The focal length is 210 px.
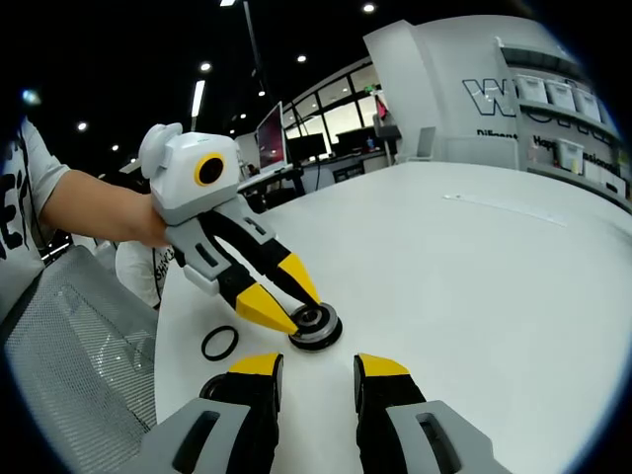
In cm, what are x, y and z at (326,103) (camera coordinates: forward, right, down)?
(349.9, 16.8, -304.9)

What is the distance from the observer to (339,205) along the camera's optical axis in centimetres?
49.1

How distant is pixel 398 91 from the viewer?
5.922 feet

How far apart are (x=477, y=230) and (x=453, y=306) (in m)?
0.169

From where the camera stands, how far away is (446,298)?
0.161 m

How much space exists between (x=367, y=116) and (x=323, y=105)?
1.146 metres

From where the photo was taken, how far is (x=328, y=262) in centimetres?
27.1

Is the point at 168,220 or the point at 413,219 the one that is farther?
the point at 413,219

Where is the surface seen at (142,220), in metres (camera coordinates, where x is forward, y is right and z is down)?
(0.148, -0.169, -0.030)

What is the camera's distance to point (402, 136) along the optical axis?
2108 millimetres

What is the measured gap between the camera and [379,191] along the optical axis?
1.767ft

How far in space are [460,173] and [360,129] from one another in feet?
9.467

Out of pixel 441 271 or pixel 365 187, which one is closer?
pixel 441 271

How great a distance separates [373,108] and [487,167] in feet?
10.059

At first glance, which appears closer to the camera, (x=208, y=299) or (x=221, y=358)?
(x=221, y=358)

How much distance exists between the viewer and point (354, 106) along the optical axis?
3.122 metres

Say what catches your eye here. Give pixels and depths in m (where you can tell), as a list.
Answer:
- white tabletop [455, 267]: 0.194 m
- rubber ring [220, 344]
- metal wheel [324, 331]: 0.147 m

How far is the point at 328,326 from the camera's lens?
0.150 m
